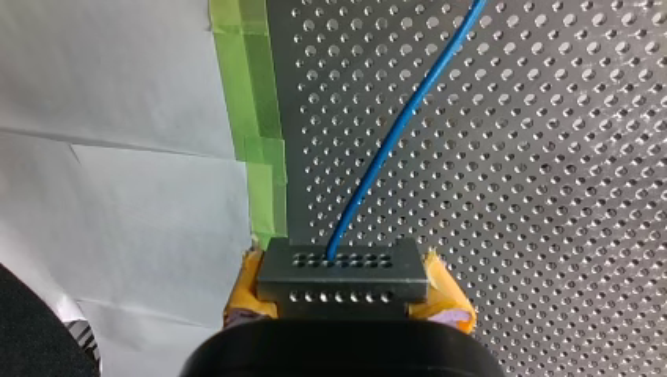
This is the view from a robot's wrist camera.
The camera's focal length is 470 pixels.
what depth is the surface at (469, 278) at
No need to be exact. 477 mm.
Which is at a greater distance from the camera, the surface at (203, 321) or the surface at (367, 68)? The surface at (203, 321).
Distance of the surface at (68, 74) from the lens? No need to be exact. 465 mm.
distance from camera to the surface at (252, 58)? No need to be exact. 413 mm.
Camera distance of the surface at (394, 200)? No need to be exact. 451 mm.
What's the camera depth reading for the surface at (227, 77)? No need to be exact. 426 mm.
